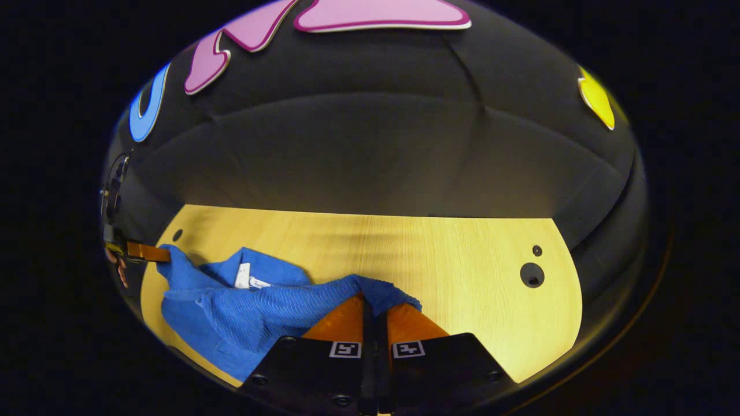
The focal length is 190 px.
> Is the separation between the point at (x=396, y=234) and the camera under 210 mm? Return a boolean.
False
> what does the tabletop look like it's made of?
light wood or wood laminate
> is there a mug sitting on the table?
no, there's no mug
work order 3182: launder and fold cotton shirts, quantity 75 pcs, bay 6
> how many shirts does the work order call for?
it calls for 75 pcs.
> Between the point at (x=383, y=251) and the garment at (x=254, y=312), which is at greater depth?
The point at (x=383, y=251)
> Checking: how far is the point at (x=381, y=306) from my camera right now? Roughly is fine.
~111 mm
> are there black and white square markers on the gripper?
yes, one on each side
